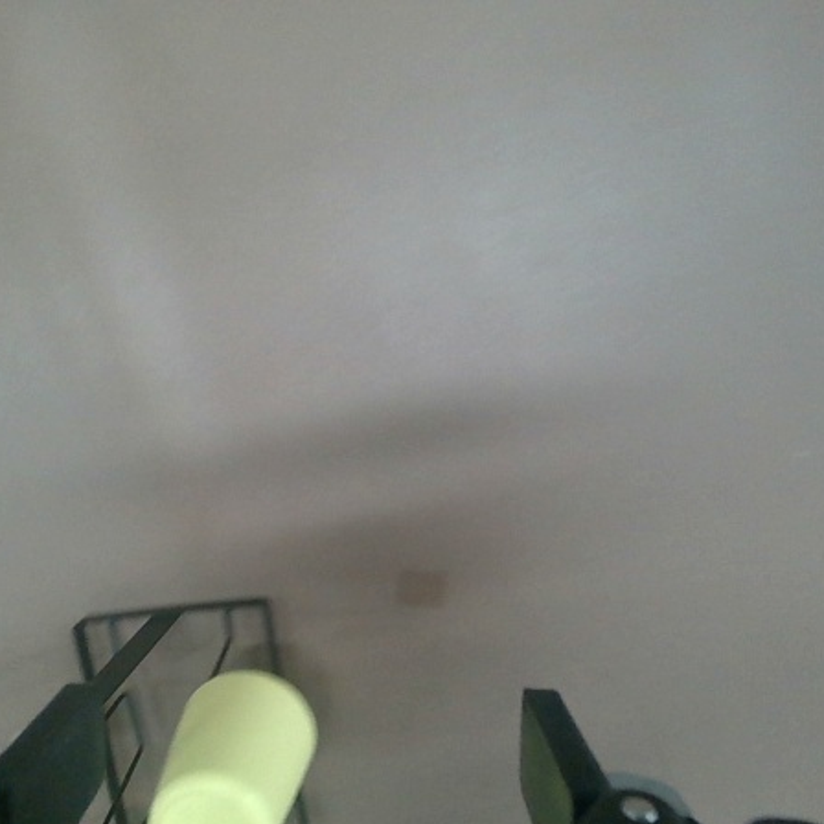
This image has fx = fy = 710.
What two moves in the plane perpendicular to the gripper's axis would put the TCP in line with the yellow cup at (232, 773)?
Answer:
left: 40 millimeters, then down: 83 millimeters
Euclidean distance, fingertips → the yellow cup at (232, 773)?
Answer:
141 millimeters
